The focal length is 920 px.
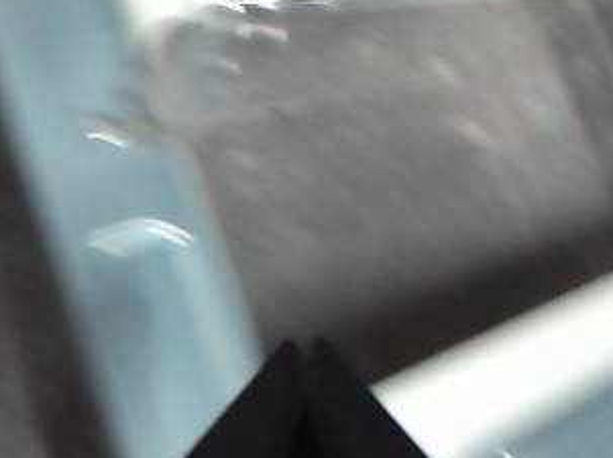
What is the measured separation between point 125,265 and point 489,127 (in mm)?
171

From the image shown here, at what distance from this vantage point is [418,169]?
0.285 meters

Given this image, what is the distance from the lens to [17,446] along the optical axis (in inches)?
7.60

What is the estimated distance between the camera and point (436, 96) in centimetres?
29.9

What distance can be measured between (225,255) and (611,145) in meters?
0.181

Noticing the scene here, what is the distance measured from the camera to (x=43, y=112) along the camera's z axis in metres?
0.175

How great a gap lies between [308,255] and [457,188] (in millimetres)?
66

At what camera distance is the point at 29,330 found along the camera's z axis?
0.201 metres

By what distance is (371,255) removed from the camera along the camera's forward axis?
0.863 ft

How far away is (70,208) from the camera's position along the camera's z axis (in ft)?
0.564

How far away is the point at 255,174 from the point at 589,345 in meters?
0.097

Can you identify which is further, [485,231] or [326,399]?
[485,231]

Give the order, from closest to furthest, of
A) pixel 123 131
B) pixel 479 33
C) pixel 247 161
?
pixel 123 131, pixel 247 161, pixel 479 33

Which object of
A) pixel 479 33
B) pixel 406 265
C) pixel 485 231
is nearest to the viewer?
pixel 406 265

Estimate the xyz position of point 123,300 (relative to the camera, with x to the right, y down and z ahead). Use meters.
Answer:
(-0.034, 0.013, 0.173)

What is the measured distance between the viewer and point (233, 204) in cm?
24.1

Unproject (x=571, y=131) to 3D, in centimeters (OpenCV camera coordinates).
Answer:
(9.7, -3.6, 33.6)

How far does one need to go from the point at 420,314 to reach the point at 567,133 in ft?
0.357

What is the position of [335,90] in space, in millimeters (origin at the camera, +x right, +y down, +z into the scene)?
(9, -41, 274)

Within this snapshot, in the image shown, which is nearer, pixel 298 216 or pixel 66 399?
pixel 66 399

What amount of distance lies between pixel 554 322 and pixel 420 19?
119 mm

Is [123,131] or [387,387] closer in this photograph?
[123,131]

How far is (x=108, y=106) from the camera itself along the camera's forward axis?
184mm
